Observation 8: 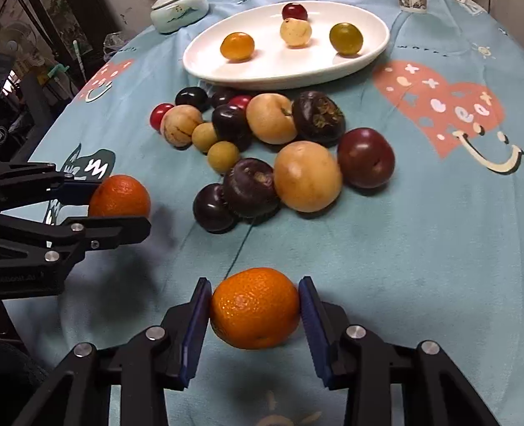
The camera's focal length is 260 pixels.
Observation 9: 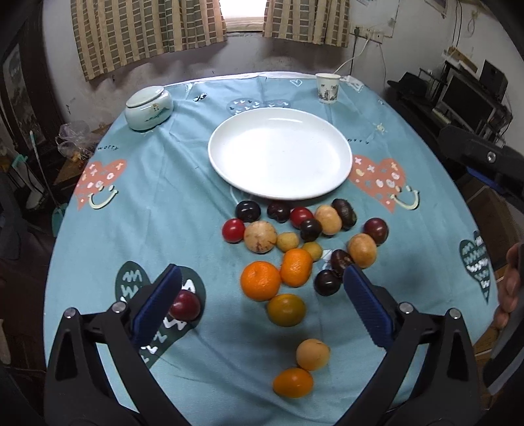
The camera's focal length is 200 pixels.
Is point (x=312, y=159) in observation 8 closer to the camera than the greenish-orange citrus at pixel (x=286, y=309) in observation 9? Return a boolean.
True
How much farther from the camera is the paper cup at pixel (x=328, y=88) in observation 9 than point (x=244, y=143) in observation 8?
25.7 centimeters
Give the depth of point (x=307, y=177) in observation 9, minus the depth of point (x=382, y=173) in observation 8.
17.9 centimeters
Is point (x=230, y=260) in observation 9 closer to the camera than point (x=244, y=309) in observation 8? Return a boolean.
False
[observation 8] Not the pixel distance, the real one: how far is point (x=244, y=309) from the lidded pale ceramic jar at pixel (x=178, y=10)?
Roughly 57.8 centimeters
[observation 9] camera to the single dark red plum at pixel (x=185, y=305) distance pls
Roughly 19.0 centimeters
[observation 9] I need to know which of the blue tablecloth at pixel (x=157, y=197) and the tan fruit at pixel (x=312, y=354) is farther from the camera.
The blue tablecloth
